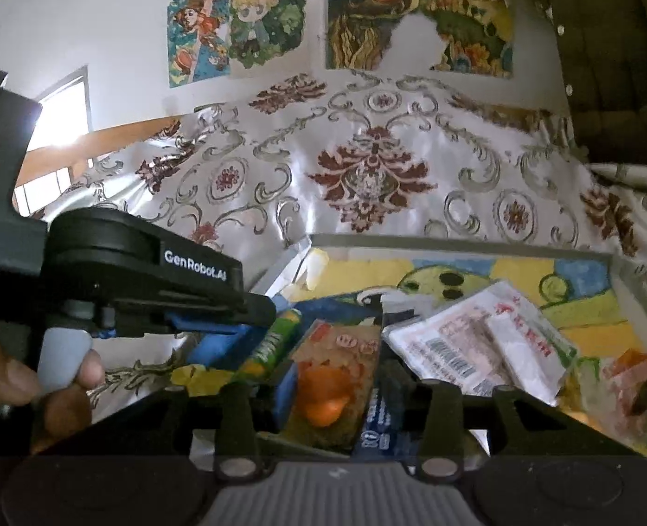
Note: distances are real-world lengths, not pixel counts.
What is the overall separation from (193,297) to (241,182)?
34.0 centimetres

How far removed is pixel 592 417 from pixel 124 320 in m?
0.273

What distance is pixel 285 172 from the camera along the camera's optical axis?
45.6 cm

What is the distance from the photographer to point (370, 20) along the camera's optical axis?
2.583ft

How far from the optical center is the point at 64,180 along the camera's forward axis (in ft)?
1.719

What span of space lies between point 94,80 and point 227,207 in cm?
126.0

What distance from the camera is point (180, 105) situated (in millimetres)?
1029

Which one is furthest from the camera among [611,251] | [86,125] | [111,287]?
[86,125]

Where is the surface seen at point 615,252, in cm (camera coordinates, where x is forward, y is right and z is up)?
(31.7, 36.5, 2.0)

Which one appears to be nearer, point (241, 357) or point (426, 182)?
point (241, 357)

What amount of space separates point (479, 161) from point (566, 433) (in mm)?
455

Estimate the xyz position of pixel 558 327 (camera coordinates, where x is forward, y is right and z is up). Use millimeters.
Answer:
(240, 200, -53)

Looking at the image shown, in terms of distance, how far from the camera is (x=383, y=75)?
2.067 feet

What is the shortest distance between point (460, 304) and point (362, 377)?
0.276ft

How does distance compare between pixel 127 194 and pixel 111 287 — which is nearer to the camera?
pixel 111 287

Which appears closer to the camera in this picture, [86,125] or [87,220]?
[87,220]

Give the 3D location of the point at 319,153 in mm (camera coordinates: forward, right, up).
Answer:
(479, -7, 157)

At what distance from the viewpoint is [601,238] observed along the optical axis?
0.349 metres

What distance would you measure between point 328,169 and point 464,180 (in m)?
0.186

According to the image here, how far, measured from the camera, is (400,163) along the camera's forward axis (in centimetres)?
45.5

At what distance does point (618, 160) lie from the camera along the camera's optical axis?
43.5cm

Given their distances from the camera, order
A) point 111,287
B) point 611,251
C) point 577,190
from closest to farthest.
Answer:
point 111,287, point 611,251, point 577,190

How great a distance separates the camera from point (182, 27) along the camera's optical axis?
0.900 metres
